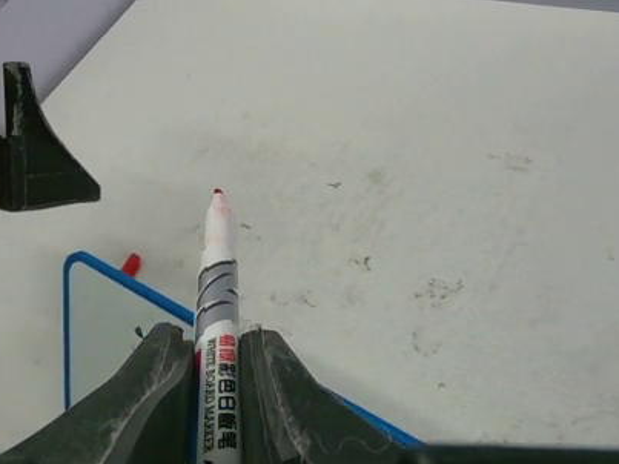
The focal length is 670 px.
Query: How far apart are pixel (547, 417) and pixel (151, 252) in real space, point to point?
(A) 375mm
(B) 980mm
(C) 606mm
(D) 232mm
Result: (A) 375mm
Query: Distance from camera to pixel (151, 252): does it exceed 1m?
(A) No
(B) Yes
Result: (A) No
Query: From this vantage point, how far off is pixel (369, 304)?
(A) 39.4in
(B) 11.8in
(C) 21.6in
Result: (C) 21.6in
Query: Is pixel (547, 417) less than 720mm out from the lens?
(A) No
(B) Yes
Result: (B) Yes
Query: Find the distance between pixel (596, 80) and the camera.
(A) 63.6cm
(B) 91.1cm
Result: (A) 63.6cm
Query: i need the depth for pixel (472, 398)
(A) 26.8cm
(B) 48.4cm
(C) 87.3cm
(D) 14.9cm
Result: (B) 48.4cm
